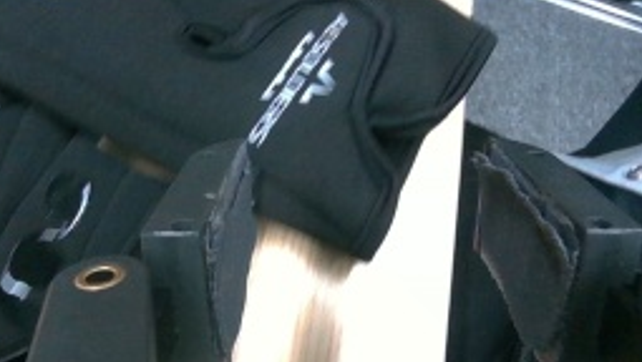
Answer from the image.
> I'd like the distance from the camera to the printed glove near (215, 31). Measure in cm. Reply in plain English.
The camera is separated from the printed glove near (215, 31) by 15.7 centimetres.
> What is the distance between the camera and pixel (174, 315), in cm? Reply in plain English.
The estimated depth of pixel (174, 315) from the camera is 8.0 centimetres.
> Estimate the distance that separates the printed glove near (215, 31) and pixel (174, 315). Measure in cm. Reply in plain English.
The estimated distance from pixel (174, 315) to the printed glove near (215, 31) is 9.9 centimetres.
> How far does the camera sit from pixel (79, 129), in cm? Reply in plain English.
The camera sees pixel (79, 129) at a depth of 14.6 centimetres.
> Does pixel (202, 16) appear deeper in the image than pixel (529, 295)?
yes
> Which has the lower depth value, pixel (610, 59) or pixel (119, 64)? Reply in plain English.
Of pixel (610, 59) and pixel (119, 64), the camera is closer to pixel (119, 64).
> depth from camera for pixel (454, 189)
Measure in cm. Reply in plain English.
From the viewpoint of this photo, pixel (454, 189) is 17.1 centimetres away.
